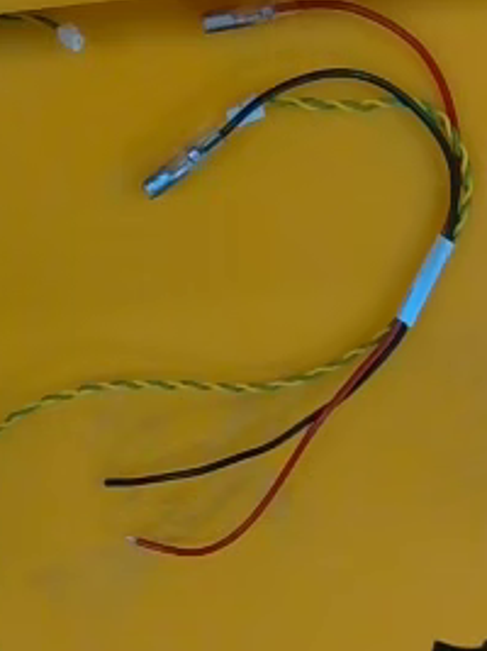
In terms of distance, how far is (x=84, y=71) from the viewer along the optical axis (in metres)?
0.214

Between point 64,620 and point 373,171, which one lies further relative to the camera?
point 64,620

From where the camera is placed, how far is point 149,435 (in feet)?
0.844

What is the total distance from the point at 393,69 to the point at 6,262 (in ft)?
0.340

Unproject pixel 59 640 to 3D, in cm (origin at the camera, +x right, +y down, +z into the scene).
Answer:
(-5.3, 8.9, 28.5)

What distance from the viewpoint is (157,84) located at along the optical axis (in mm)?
217

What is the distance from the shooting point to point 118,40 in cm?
21.2

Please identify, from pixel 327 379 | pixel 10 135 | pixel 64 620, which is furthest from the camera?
pixel 64 620

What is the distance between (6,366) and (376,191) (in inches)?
4.04

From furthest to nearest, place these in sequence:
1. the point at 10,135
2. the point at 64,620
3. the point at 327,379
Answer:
1. the point at 64,620
2. the point at 327,379
3. the point at 10,135

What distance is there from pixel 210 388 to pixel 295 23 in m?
0.095

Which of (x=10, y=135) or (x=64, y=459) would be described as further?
(x=64, y=459)

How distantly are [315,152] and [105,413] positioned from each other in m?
0.087

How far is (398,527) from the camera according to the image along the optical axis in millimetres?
276

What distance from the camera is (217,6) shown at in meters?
0.209

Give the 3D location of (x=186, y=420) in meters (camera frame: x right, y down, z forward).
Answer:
(-0.015, 0.024, 0.256)

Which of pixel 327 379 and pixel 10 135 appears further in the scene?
pixel 327 379

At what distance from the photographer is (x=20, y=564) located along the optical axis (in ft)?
0.895

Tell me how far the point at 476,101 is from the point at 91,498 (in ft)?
0.471

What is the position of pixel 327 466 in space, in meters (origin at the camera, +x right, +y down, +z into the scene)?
(0.022, 0.037, 0.266)

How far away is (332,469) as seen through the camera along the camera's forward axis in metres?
0.266

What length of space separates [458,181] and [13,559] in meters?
0.157

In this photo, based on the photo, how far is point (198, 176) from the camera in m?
0.227
